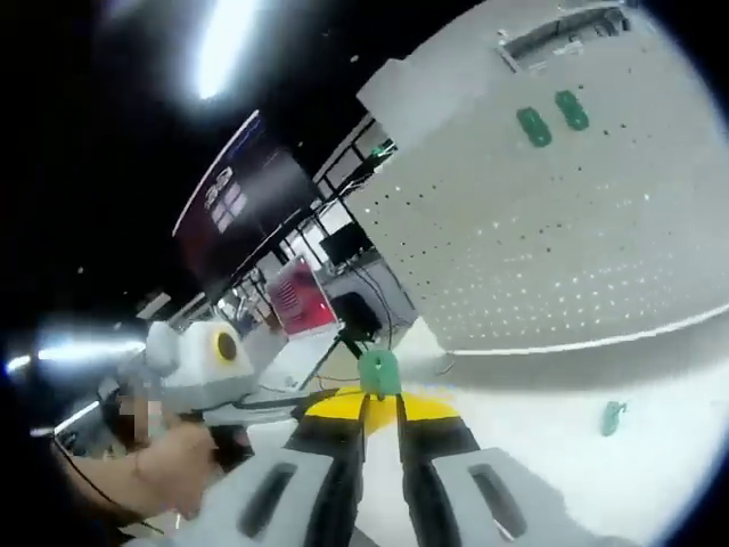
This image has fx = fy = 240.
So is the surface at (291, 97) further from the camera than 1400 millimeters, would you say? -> yes
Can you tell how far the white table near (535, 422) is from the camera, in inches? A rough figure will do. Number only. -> 9
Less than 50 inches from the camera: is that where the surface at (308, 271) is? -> yes
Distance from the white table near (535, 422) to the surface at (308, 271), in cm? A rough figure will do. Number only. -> 65
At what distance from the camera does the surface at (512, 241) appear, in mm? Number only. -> 270
